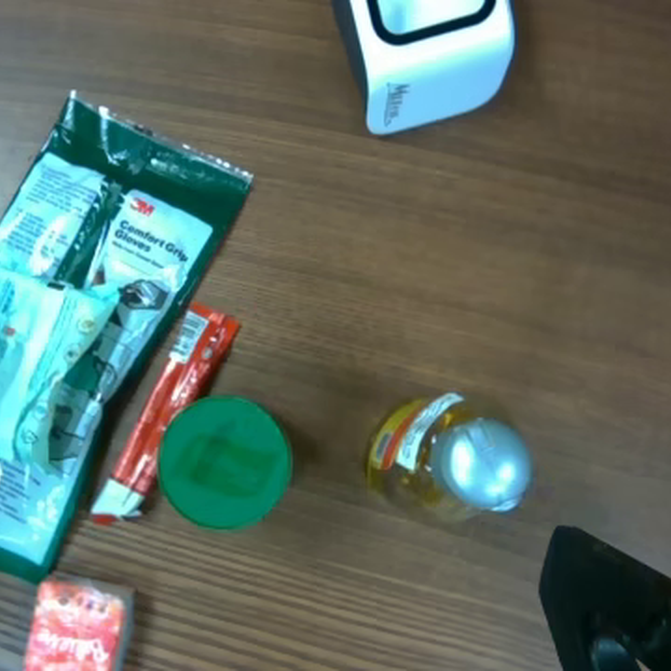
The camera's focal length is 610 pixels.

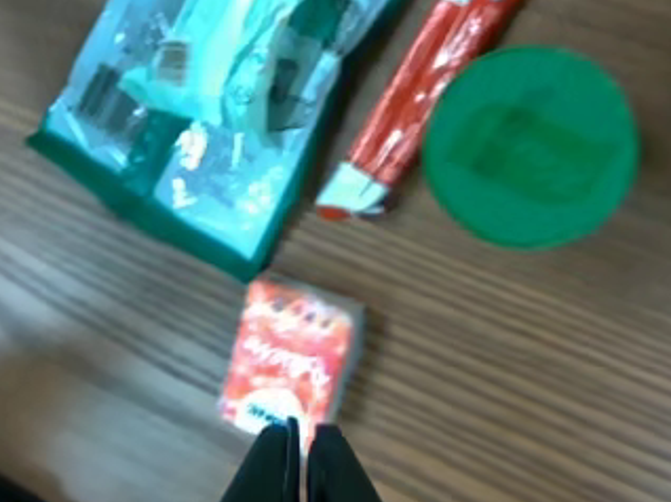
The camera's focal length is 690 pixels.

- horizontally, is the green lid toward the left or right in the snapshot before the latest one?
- Left
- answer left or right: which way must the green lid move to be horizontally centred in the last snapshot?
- Left
